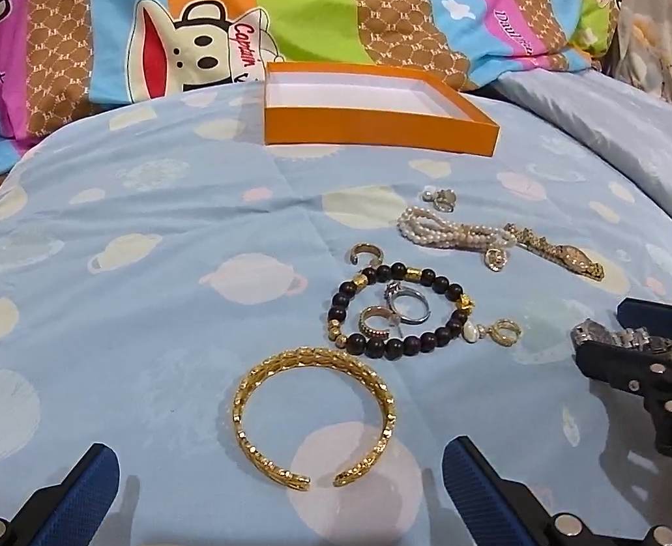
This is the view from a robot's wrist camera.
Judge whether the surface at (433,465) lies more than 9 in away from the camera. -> Nope.
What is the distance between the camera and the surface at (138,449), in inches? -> Around 4.8 in.
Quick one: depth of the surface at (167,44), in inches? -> About 17.2 in from the camera.
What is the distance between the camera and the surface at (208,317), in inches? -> That's 6.8 in.
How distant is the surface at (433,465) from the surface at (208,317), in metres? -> The distance is about 0.114 m.
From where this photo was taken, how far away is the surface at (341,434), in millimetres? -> Maybe 137 mm.
